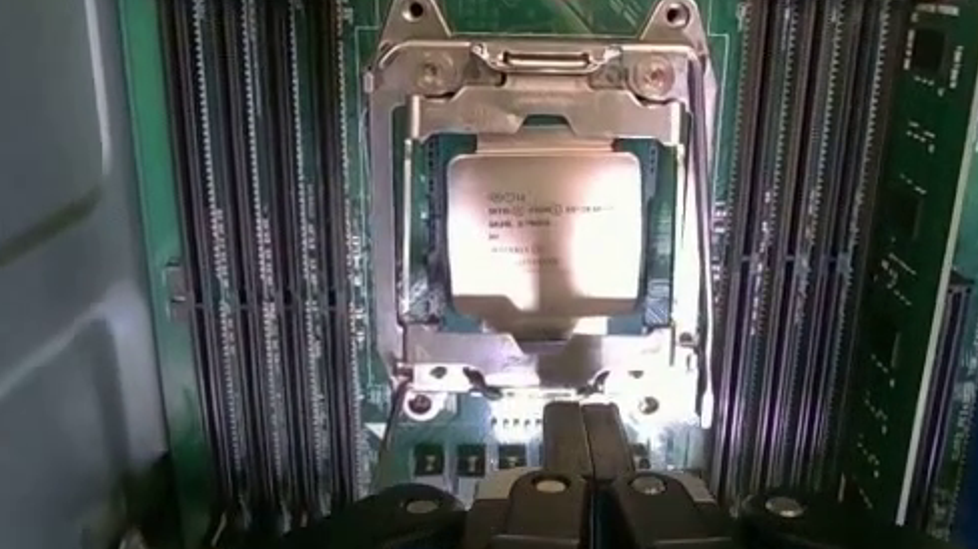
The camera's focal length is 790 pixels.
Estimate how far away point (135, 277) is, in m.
0.181
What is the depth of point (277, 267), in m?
0.182
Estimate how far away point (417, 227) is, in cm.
17.8
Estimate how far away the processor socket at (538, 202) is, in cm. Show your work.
Actual size ≈ 8.1 cm
Edge pixels: (534, 385), (542, 39)
Size in the image = √((542 - 534)² + (385 - 39)²) = 346 px
Depth = focal length · actual size / size in the image = 790 · 8.1 / 346 = 18.5 cm
